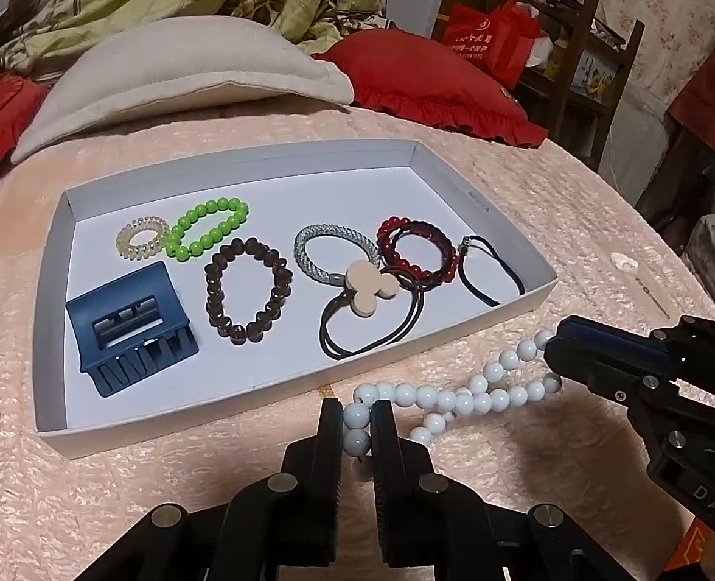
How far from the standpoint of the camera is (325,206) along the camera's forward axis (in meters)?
0.302

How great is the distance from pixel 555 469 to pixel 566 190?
41.6cm

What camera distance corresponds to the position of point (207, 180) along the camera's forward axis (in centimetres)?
28.8

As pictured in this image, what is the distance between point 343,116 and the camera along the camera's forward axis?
1.421ft

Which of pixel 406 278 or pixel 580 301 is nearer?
pixel 406 278

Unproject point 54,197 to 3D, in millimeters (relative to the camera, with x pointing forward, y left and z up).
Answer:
(258, 281, 96)

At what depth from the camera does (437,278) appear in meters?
0.256

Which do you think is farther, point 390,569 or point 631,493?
point 631,493

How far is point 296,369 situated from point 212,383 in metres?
0.046

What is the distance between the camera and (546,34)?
92.2 cm

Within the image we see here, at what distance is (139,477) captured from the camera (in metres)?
0.139

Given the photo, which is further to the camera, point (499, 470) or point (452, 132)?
point (452, 132)

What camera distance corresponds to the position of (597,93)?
101.8 centimetres

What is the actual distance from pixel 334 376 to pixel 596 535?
0.596 ft

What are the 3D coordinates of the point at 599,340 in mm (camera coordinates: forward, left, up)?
(129, -99, -18)

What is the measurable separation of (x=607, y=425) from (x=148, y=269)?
0.305 meters

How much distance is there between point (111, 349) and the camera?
15.2 cm

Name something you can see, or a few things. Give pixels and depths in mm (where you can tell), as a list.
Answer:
- white bead necklace (456,397)
- beige pillow (175,78): 341 mm
- white tray (53,314): 169 mm
